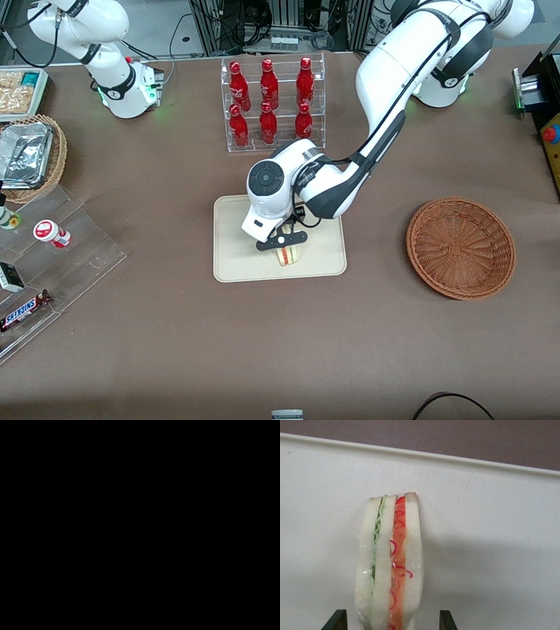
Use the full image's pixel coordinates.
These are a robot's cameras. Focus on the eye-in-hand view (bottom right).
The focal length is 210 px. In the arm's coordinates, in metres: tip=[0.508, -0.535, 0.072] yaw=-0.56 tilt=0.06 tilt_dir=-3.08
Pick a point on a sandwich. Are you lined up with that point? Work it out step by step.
Sandwich: at (391, 579)
Spot straight below the gripper: (394, 617)
Offset right in the image ~ -0.002 m
Offset up in the image ~ 0.031 m
Image right, in the arm's axes = (cos(yaw), sin(yaw)) = (cos(-0.56), sin(-0.56)) = (0.847, -0.531)
Image up, in the arm's axes = (-sin(yaw), cos(yaw)) = (0.531, 0.847)
Move = offset right * image right + offset up * image up = -0.002 * (0.847, -0.531) + 0.031 * (0.531, 0.847) = (0.015, 0.027) m
Goal = tip + move = (0.508, -0.535) + (0.015, 0.027) = (0.523, -0.508) m
Distance to move = sqrt(0.015**2 + 0.027**2) = 0.031 m
Lined up (within 0.02 m)? 0.031 >= 0.02, so no
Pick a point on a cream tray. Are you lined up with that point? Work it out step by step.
Cream tray: at (495, 552)
Spot straight below the gripper: (394, 617)
Offset right in the image ~ 0.098 m
Offset up in the image ~ 0.037 m
Image right, in the arm's axes = (cos(yaw), sin(yaw)) = (cos(-0.56), sin(-0.56)) = (0.847, -0.531)
Image up, in the arm's axes = (-sin(yaw), cos(yaw)) = (0.531, 0.847)
Move = offset right * image right + offset up * image up = 0.098 * (0.847, -0.531) + 0.037 * (0.531, 0.847) = (0.103, -0.021) m
Goal = tip + move = (0.508, -0.535) + (0.103, -0.021) = (0.611, -0.556) m
Distance to move = sqrt(0.103**2 + (-0.021)**2) = 0.105 m
Lined up (within 0.02 m)? 0.105 >= 0.02, so no
